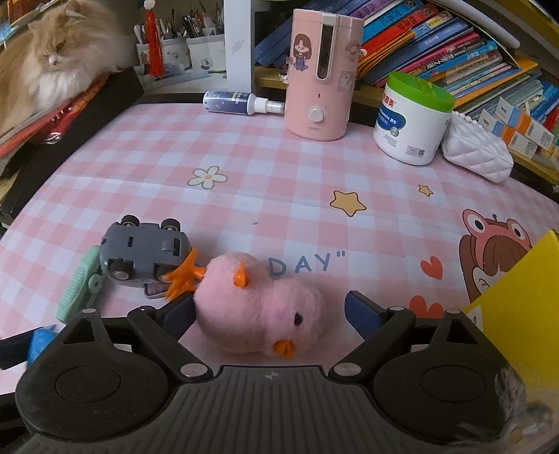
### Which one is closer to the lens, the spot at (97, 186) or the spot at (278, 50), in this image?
the spot at (97, 186)

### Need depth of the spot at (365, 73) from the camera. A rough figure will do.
356 mm

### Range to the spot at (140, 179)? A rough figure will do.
256 mm

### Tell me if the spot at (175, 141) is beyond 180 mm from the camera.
yes

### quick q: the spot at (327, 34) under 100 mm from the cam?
no

